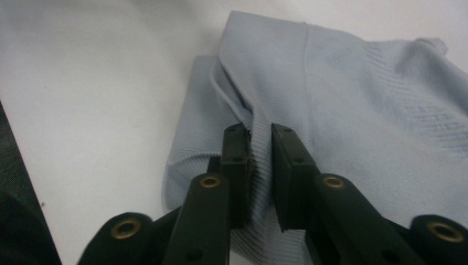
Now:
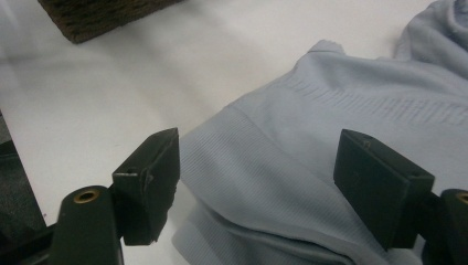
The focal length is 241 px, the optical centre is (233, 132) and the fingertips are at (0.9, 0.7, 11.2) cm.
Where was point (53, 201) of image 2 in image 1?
[55, 187]
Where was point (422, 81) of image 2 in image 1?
out of view
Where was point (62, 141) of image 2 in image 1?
[66, 109]
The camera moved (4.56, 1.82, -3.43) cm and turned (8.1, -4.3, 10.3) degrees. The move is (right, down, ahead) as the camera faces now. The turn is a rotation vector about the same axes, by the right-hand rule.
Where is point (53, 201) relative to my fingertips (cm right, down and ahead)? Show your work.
Match in image 1: (55, 187)
Lens distortion: small
With the camera's turn undone = (55, 187) rotated by (-8.1, 4.3, -10.3) degrees = (89, 250)
Shift in y = 250 - 201 = 49 px
Pixels from centre = 250 - 132 = 118 px
Depth = (focal length × move down - pixels from centre × move ahead) / shift = (241 × 1.82 - 118 × (-3.43)) / 49 = (438.62 - (-404.74)) / 49 = 843.36 / 49 = 17.2 cm
Right of the camera ≈ -13.0 cm
Down from the camera ≈ 5.0 cm
Offset = (right, down, depth) - fingertips = (-13.0, 5.0, 17.2) - (0.9, 0.7, 11.2) = (-13.9, 4.3, 6.0) cm
Would closing now pinch that exact spot? no
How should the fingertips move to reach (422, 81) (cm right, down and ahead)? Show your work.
Match in image 1: out of view, so can't triangulate
Depth ≈ 18.0 cm
Right of the camera ≈ 14.3 cm
Down from the camera ≈ -3.9 cm
Offset = (right, down, depth) - fingertips = (14.3, -3.9, 18.0) - (0.9, 0.7, 11.2) = (13.4, -4.6, 6.8) cm
Would closing now pinch that exact spot? no
